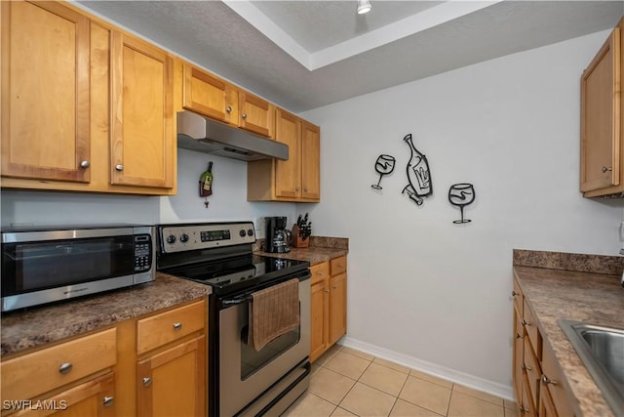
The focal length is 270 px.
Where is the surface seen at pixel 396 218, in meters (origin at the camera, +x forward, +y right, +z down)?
(2.34, 0.73, 0.08)

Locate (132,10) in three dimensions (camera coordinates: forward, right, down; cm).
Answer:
(149, -99, -108)

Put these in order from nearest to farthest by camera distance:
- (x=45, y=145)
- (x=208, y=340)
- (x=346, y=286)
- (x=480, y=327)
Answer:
(x=45, y=145) → (x=208, y=340) → (x=480, y=327) → (x=346, y=286)

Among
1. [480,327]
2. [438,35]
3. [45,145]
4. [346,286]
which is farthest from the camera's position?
[346,286]

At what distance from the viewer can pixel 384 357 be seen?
238 centimetres

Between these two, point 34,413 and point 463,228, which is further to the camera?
point 463,228

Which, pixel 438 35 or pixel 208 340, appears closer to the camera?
pixel 208 340

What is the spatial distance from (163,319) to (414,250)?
1.85m

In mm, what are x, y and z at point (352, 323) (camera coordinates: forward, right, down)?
(2566, 383, 1088)

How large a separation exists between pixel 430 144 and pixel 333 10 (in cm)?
120

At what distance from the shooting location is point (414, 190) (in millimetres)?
2244

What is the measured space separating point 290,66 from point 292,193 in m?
1.01

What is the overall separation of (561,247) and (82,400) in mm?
2568

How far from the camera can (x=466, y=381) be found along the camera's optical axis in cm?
202

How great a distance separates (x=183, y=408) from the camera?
1.23 meters

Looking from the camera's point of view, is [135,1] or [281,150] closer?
[135,1]

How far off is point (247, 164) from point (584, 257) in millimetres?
2519

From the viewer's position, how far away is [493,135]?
1949 millimetres

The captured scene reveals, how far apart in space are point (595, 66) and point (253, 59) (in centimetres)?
204

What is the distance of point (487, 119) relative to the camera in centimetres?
197

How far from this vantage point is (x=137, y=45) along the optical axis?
136 centimetres

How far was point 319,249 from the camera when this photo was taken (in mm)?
2617

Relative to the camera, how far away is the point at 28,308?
38.7 inches
